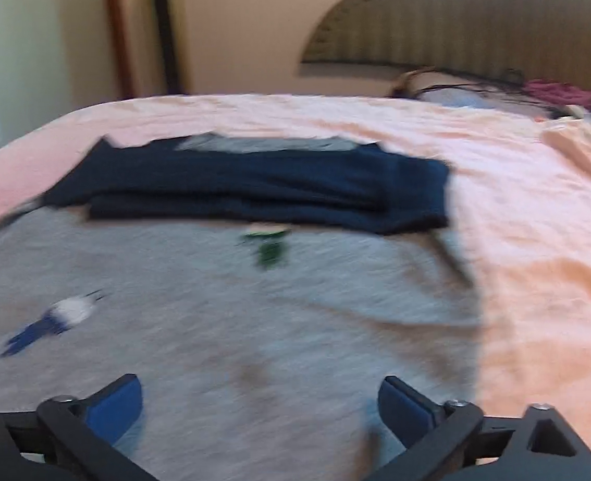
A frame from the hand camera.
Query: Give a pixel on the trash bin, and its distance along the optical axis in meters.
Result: can't see any trash bin
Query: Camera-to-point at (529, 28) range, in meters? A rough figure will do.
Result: 1.07 metres
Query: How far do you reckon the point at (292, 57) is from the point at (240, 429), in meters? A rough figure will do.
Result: 1.41 metres
